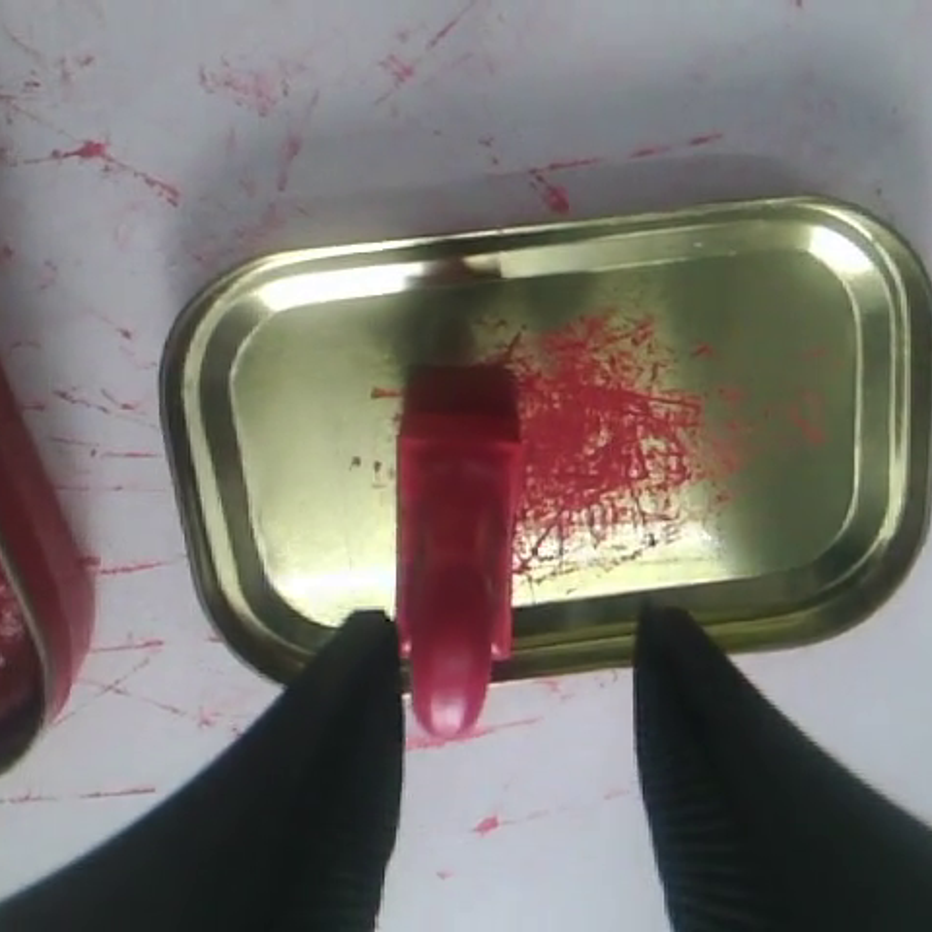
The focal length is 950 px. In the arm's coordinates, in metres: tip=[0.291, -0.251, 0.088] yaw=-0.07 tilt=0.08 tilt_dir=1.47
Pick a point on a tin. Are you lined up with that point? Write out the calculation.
Tin: pixel (725, 364)
Where the gripper would land: (513, 563)
Error right in the picture: about 0.039 m
Error up in the picture: about 0.026 m
Picture right, in the arm's axes = (cos(yaw), sin(yaw)) = (cos(-0.07), sin(-0.07)) = (0.998, -0.070)
Picture up, in the arm's axes = (-sin(yaw), cos(yaw)) = (0.070, 0.998)
Move = error right * picture right + error up * picture up = 0.039 * (0.998, -0.070) + 0.026 * (0.070, 0.998) = (0.041, 0.023) m
Goal = tip + move = (0.291, -0.251) + (0.041, 0.023) = (0.332, -0.228) m
Length of the move = sqrt(0.041^2 + 0.023^2) = 0.047 m
Lined up (within 0.02 m)? 0.047 >= 0.02, so no
